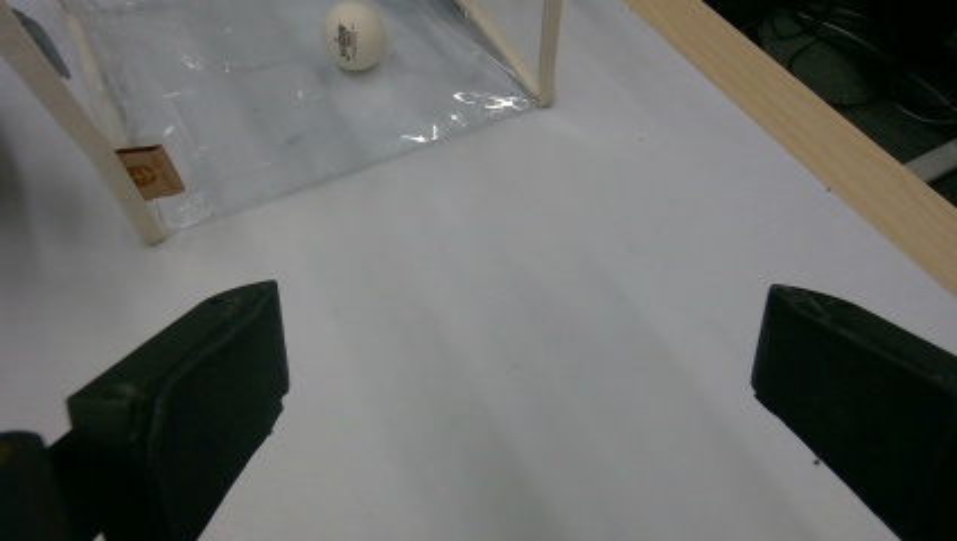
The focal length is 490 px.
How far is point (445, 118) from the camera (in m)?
0.31
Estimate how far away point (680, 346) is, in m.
0.24
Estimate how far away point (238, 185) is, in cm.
26.9
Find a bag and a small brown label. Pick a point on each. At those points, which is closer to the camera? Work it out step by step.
Bag: at (260, 102), depth ≈ 30.2 cm
Small brown label: at (145, 172), depth ≈ 21.6 cm
Comparison: 21.6 < 30.2
Closer to the camera: small brown label
